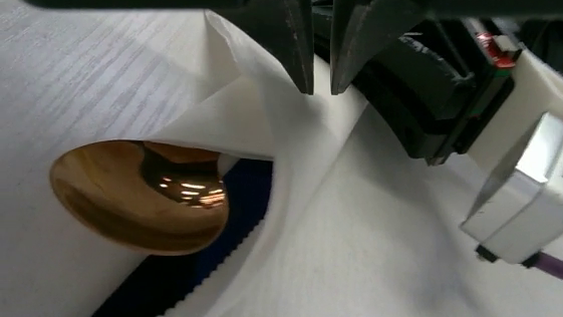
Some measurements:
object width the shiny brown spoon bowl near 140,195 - 1.1 inches
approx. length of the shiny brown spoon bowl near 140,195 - 1.7 inches
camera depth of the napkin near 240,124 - 5.2 inches
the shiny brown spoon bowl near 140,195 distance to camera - 3.7 inches
